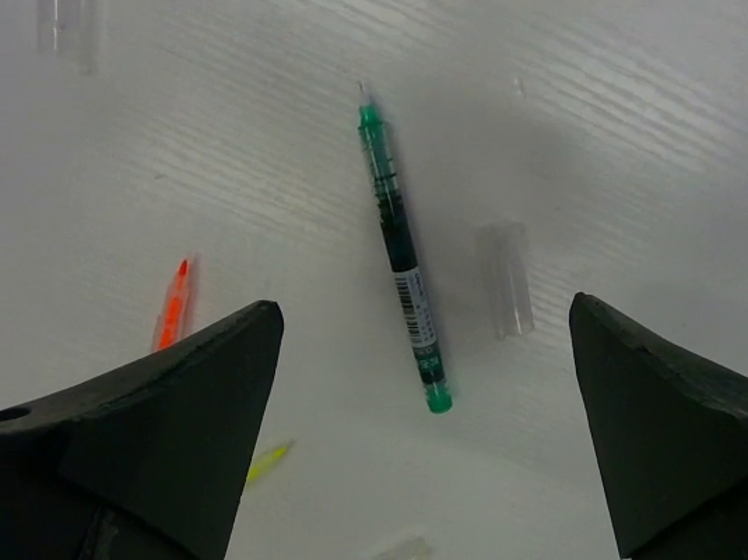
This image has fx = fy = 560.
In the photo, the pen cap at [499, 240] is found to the right of the gripper.
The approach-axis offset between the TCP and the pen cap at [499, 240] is 4 cm.
